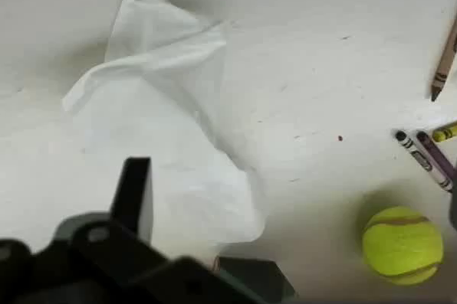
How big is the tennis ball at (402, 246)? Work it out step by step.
Actual span ≈ 6.0 cm
Edge pixels: (382, 276), (423, 215)
Span in the image = √((423 − 382)² + (276 − 215)²) = 73 px
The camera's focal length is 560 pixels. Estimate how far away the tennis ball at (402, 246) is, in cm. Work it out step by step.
Distance from the camera = focal length × actual span ÷ span in the image = 560 × 6.0 ÷ 73 = 46.0 cm
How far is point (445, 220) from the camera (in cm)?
51.9
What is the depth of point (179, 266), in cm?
9.7
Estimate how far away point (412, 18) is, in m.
0.444
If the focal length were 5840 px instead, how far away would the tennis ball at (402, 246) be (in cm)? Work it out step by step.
Distance from the camera = focal length × actual span ÷ span in the image = 5840 × 6.0 ÷ 73 = 480.0 cm
